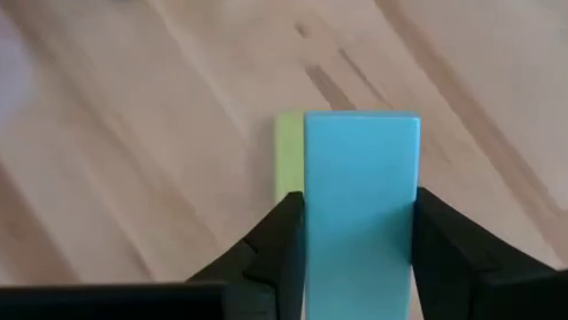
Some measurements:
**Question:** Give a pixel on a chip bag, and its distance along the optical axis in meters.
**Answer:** Chip bag not found.

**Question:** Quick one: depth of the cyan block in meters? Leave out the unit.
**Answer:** 0.093

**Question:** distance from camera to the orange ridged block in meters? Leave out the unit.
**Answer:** Orange ridged block not visible.

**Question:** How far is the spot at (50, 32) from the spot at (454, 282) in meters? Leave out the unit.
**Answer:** 0.238

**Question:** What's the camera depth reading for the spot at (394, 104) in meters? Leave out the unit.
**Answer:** 0.167

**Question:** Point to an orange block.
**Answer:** No orange block in this image.

